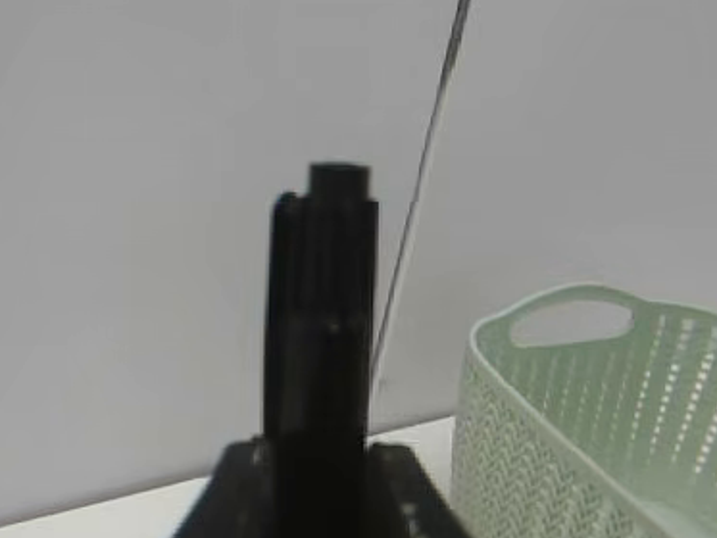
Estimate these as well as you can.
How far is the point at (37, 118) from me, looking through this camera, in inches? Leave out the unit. 11.2
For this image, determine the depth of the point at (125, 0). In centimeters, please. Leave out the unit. 28.6
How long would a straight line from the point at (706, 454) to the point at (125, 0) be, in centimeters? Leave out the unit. 30.7
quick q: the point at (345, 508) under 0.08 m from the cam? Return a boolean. False
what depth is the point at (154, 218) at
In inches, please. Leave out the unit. 12.8
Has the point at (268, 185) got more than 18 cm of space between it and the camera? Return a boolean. True
